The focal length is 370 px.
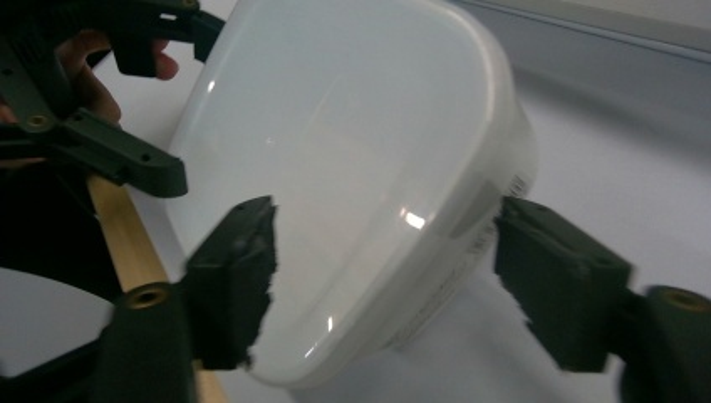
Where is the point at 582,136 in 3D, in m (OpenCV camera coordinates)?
(0.097, -0.027, 0.154)

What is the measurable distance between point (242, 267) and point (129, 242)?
0.25 meters

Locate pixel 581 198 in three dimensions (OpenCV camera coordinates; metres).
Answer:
(0.090, -0.001, 0.144)

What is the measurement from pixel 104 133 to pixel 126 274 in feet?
0.57

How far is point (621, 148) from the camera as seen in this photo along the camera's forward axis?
146 mm

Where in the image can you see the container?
(352, 168)

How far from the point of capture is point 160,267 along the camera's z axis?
243 millimetres

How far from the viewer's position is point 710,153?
133mm

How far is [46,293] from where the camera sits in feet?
1.60

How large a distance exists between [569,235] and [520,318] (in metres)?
0.07

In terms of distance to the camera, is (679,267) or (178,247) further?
(178,247)

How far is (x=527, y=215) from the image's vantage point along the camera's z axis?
0.279ft

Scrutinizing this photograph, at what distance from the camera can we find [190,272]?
0.06m

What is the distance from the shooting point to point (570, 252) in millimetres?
70

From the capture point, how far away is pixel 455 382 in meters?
0.14

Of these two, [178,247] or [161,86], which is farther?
[161,86]

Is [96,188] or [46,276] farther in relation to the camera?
[46,276]

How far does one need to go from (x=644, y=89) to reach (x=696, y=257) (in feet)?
0.24
